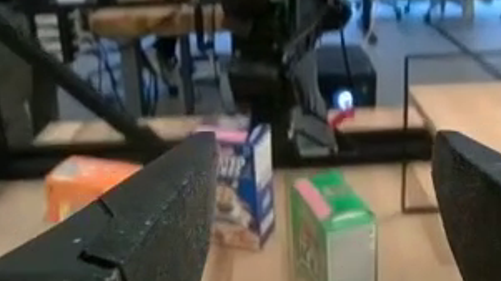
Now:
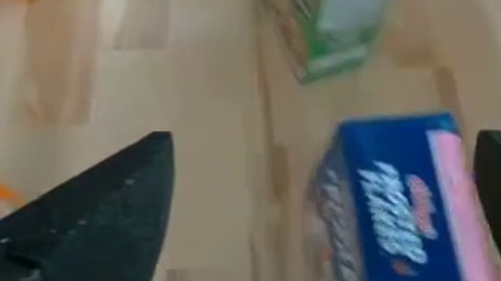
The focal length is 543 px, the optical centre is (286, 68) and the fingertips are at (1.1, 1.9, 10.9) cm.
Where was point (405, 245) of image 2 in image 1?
out of view
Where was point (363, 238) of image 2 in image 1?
out of view
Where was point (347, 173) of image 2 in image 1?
out of view
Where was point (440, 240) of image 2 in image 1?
out of view
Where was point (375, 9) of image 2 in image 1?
[365, 280]
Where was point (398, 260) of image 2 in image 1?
out of view
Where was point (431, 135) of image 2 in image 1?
out of view
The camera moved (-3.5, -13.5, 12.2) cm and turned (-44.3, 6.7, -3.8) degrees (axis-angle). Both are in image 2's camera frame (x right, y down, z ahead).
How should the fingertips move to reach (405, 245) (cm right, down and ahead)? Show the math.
Same point in image 1: out of view, so can't triangulate
Depth: about 16.5 cm
Right of the camera = (x - centre x) * depth / focal length = (405 - 286) * 16.5 / 543 = 3.6 cm
Down from the camera = (y - centre y) * depth / focal length = (245 - 68) * 16.5 / 543 = 5.4 cm
Offset = (right, down, depth) - fingertips = (3.6, 5.4, 16.5) - (1.1, 1.9, 10.9) = (2.5, 3.5, 5.6) cm
Between the fingers? no
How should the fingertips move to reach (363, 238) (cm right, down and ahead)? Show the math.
Same point in image 1: out of view, so can't triangulate
Depth: about 16.8 cm
Right of the camera = (x - centre x) * depth / focal length = (363 - 286) * 16.8 / 543 = 2.4 cm
Down from the camera = (y - centre y) * depth / focal length = (238 - 68) * 16.8 / 543 = 5.3 cm
Offset = (right, down, depth) - fingertips = (2.4, 5.3, 16.8) - (1.1, 1.9, 10.9) = (1.3, 3.4, 5.9) cm
Between the fingers? no
